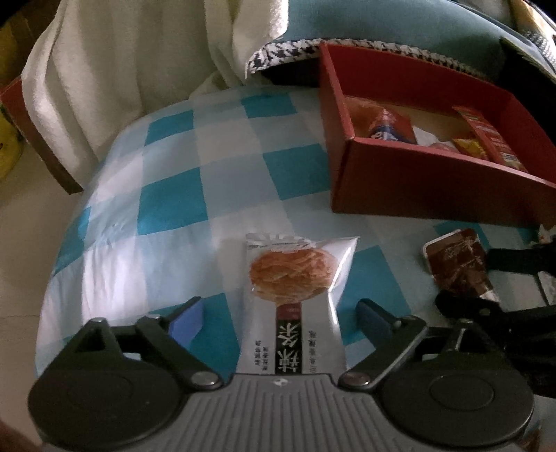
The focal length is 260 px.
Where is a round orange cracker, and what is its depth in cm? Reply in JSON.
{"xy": [295, 278], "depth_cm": 13.9}
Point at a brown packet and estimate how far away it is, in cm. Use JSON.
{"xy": [455, 264], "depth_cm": 15.0}
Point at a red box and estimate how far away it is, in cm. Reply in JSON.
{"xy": [434, 181], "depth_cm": 15.0}
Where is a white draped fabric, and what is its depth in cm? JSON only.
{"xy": [121, 70], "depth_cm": 21.6}
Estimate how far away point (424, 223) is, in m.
0.186
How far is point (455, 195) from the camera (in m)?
0.159
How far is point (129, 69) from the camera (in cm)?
21.9
